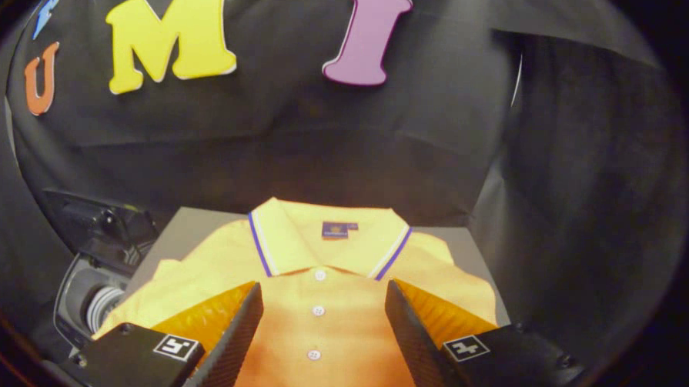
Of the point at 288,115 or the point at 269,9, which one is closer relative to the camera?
the point at 269,9

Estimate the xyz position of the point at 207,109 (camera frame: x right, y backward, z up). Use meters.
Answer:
(-0.308, -0.468, 0.217)

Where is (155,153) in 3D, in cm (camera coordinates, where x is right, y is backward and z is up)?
(-50.2, -51.3, 12.0)

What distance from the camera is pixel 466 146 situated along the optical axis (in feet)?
1.709

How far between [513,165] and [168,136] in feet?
2.755

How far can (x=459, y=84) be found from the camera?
1.465ft

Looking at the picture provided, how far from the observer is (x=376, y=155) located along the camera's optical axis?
608mm

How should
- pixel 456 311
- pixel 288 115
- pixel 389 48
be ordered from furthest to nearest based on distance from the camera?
pixel 288 115 > pixel 389 48 > pixel 456 311

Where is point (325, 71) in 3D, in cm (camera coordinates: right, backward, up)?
(-3.7, -45.8, 29.0)

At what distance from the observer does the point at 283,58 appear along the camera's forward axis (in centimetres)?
42.3

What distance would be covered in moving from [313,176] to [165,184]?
443 millimetres

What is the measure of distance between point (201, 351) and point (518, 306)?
0.662m

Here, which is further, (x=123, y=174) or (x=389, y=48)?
(x=123, y=174)

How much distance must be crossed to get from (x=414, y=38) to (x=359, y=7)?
0.140 metres

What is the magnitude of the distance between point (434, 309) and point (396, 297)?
2.8 centimetres

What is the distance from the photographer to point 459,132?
50.9 cm

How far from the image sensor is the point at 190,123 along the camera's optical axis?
1.579 feet

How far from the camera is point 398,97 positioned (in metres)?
0.508

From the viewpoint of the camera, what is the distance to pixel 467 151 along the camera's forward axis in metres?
0.527

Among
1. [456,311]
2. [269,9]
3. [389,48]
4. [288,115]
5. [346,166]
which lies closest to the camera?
[456,311]

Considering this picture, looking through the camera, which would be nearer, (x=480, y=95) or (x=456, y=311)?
(x=456, y=311)

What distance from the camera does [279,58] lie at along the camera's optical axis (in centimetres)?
42.0

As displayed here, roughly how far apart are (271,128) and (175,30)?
368 mm
